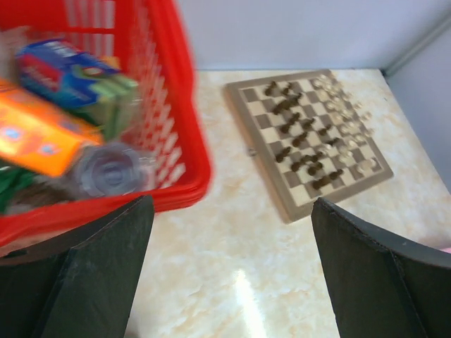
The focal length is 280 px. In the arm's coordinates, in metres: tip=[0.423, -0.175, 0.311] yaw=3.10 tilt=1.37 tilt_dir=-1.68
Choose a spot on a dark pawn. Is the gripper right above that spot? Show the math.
Dark pawn: pixel (279, 158)
Going straight down, the gripper lands at: (169, 272)
Error right in the image ≈ 0.171 m
Error up in the image ≈ 0.198 m
Image right, in the arm's axes = (cos(yaw), sin(yaw)) = (cos(3.10), sin(3.10)) = (-0.999, 0.042)
Image up, in the arm's axes = (-sin(yaw), cos(yaw)) = (-0.042, -0.999)
Move = error right × image right + error up × image up = 0.171 × (-0.999, 0.042) + 0.198 × (-0.042, -0.999) = (-0.179, -0.191) m
Target = tip + move = (0.423, -0.175) + (-0.179, -0.191) = (0.244, -0.366) m
Length of the move = √((-0.179)² + (-0.191)²) = 0.262 m
Lined up (within 0.02 m)? 0.262 ≥ 0.02, so no
